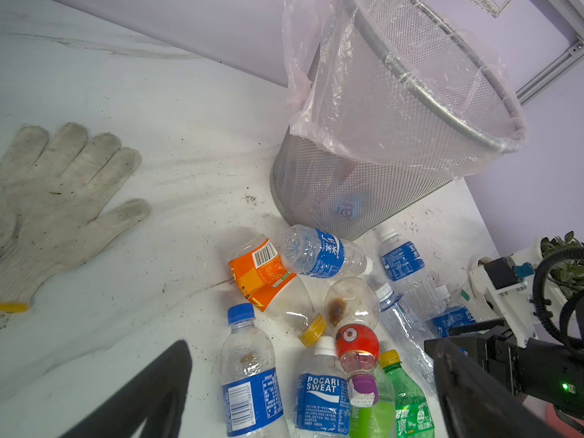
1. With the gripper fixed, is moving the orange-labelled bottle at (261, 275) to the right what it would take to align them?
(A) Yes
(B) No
(A)
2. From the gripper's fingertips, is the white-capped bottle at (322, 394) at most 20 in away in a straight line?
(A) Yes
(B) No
(A)
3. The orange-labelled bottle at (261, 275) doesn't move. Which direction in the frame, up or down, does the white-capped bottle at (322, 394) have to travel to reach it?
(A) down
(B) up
(B)
